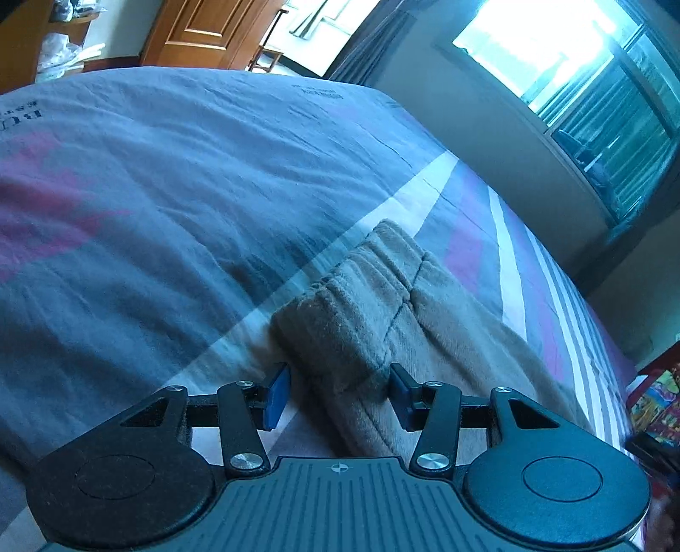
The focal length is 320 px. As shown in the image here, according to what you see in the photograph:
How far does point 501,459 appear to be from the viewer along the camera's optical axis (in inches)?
2.26

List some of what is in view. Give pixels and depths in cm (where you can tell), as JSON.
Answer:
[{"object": "bright window", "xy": [553, 55]}, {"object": "pants", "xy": [383, 297], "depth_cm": 17.7}, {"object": "striped bed cover", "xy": [170, 191], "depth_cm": 18.4}]

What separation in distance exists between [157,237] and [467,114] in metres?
1.781

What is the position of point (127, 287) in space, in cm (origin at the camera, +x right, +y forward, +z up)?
(-10.5, 13.3, 0.4)

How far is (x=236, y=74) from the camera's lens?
376 mm

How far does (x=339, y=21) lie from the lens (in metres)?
2.235

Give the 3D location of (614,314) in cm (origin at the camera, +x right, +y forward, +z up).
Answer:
(184.5, 157.5, -13.2)

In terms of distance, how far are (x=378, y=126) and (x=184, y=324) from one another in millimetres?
606

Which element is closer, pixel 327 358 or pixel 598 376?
pixel 327 358

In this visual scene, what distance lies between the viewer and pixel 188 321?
0.145 metres

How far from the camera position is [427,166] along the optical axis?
2.083 ft

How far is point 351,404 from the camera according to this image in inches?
5.74

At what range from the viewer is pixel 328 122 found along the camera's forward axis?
1.430 feet

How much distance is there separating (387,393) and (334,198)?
0.694ft

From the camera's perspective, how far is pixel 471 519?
43 mm

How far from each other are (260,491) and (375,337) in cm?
10.9

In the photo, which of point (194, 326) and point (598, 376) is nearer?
point (194, 326)

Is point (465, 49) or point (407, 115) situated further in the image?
point (465, 49)
